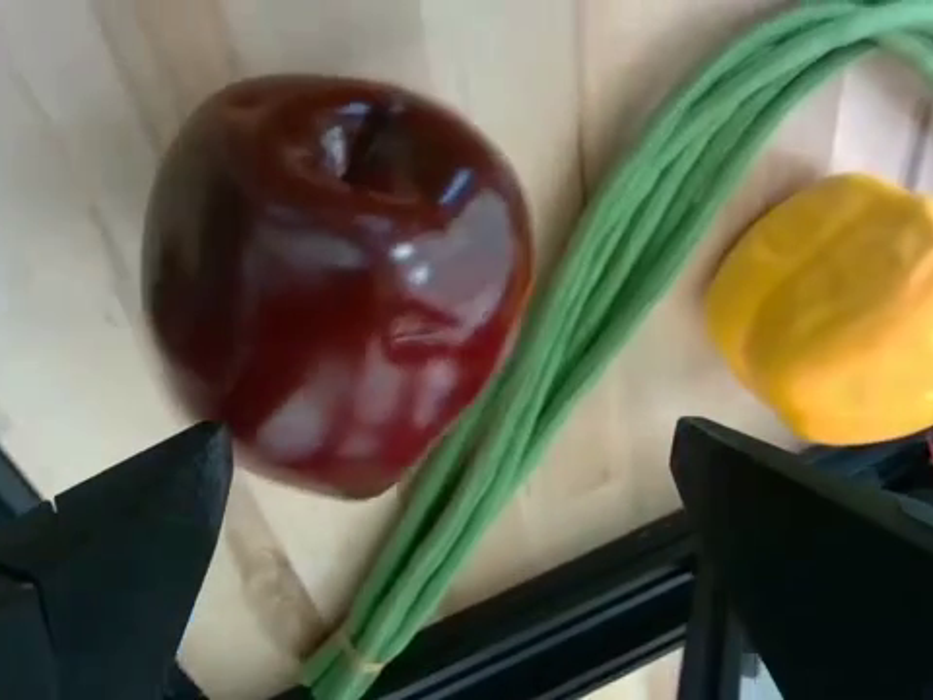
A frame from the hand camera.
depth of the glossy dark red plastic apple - 103 millimetres
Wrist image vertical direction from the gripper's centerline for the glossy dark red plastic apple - up
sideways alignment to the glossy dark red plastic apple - left 21 millimetres
